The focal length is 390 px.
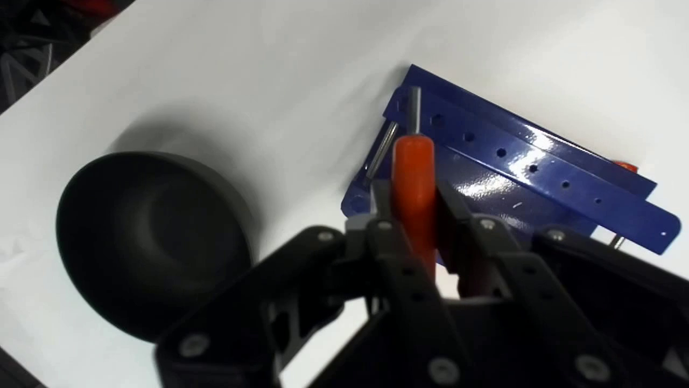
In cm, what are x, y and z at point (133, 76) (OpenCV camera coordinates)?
(-19.6, -10.9, 36.4)

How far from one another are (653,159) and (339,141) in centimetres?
25.4

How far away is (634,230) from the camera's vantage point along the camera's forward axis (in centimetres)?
27.5

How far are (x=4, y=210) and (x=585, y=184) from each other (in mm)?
545

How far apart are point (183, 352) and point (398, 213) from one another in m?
0.10

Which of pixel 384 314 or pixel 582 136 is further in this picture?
pixel 582 136

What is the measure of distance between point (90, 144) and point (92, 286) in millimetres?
138

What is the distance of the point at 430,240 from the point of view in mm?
149

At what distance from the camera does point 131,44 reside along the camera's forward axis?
1.174ft

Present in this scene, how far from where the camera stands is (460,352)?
70 mm

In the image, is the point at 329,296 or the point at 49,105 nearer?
the point at 329,296

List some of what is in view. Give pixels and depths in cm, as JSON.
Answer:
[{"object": "orange-red stick-shaped handle", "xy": [413, 167], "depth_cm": 15.1}]

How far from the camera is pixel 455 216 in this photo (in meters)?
0.13

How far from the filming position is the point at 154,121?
370mm

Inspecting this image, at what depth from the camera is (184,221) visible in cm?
40.0

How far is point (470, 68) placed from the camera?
0.32 metres

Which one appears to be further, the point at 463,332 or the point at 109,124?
the point at 109,124

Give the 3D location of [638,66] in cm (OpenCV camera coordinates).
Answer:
(22.5, -10.0, 30.5)
